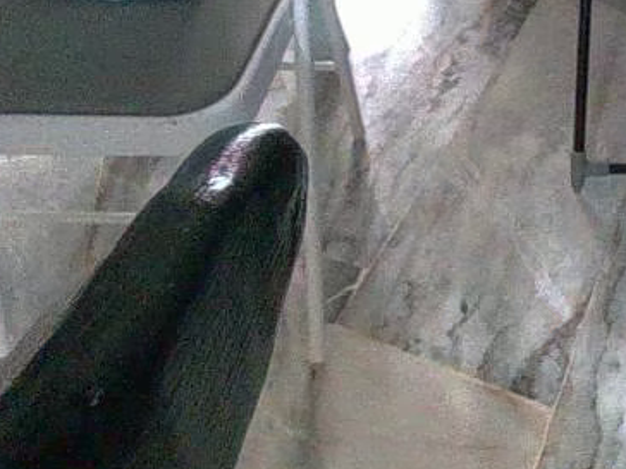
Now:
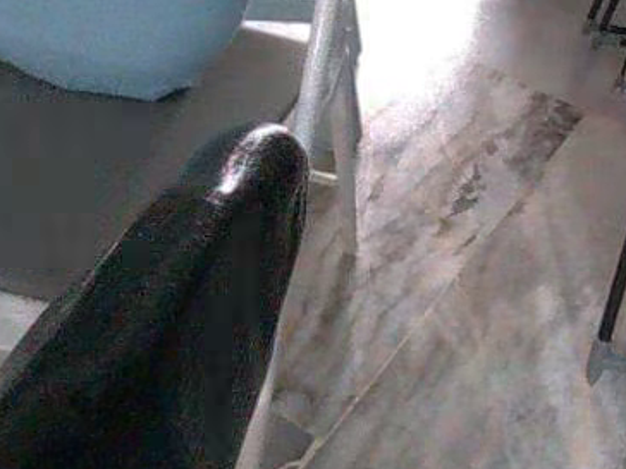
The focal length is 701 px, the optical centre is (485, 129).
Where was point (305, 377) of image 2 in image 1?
[344, 229]
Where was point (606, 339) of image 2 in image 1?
[580, 150]
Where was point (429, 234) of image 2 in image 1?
[422, 112]
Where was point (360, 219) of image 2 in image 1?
[363, 111]
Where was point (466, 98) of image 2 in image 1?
[434, 6]
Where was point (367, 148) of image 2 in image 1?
[356, 59]
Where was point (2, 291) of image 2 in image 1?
[113, 118]
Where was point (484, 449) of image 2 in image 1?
[498, 252]
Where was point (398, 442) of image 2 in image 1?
[428, 259]
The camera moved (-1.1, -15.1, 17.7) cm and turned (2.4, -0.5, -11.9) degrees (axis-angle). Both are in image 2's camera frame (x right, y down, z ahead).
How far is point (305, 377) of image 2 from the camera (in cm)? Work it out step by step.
In image 1: (344, 229)
Lens distortion: small
Corrected for the turn = (344, 229) rotated by (-2.4, 0.5, 11.9) degrees = (329, 228)
Disparity in y = 228 - 377 = -149 px
Pixels from centre = 228 - 129 = 99 px
Depth = (focal length · move down - pixels from centre · move ahead) / disparity = (701 · (-15.1) - 99 · 17.7) / (-149) = (-10585.1 - 1752.3) / (-149) = -12337.4 / (-149) = 82.8 cm
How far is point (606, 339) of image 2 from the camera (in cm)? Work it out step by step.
In image 1: (580, 150)
Lens distortion: small
Corrected for the turn = (580, 150) rotated by (-2.4, 0.5, 11.9) degrees = (577, 199)
Disparity in y = 199 - 339 = -140 px
Pixels from centre = 199 - 129 = 70 px
Depth = (focal length · move down - pixels from centre · move ahead) / disparity = (701 · (-15.1) - 70 · 17.7) / (-140) = (-10585.1 - 1239) / (-140) = -11824.1 / (-140) = 84.5 cm
